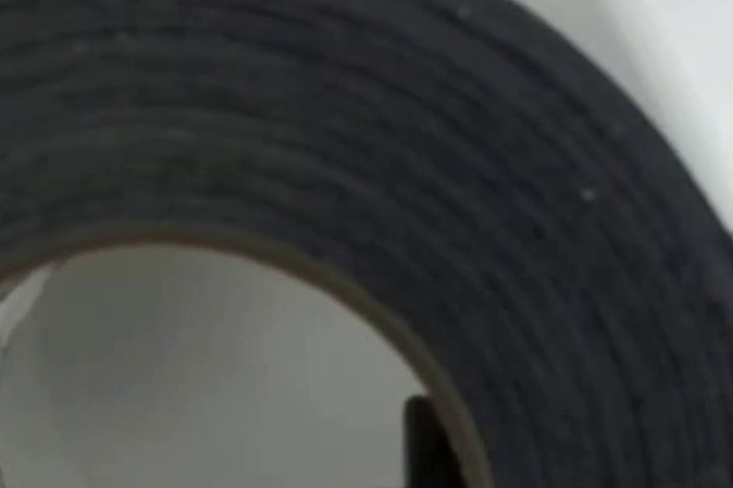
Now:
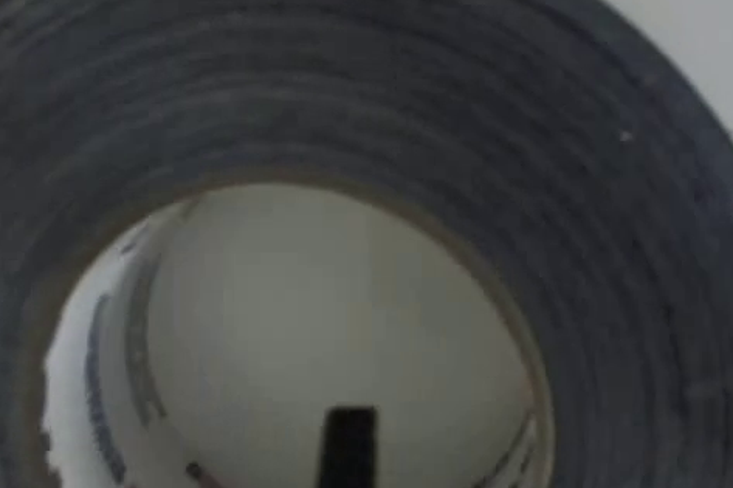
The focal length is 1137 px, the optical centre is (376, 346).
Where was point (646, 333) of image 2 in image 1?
moved
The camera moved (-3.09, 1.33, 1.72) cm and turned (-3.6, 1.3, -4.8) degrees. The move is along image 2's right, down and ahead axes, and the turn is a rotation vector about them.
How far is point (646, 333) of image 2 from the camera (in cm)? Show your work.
Same point in image 1: it moved, so can't triangulate
Depth ~ 16.2 cm
